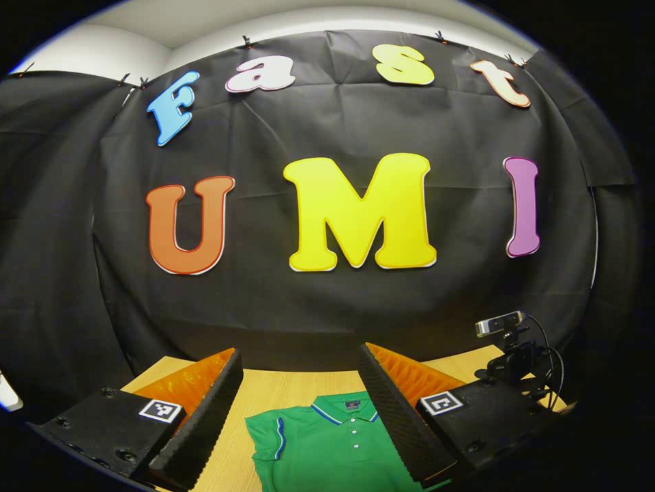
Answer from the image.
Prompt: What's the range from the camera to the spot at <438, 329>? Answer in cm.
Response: 44.5

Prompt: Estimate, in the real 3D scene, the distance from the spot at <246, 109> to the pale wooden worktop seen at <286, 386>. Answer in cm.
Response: 79.8

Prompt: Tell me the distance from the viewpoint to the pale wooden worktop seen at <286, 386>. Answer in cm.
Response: 40.0

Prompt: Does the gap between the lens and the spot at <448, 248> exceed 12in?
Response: Yes.

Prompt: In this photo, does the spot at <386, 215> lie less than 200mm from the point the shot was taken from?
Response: No.

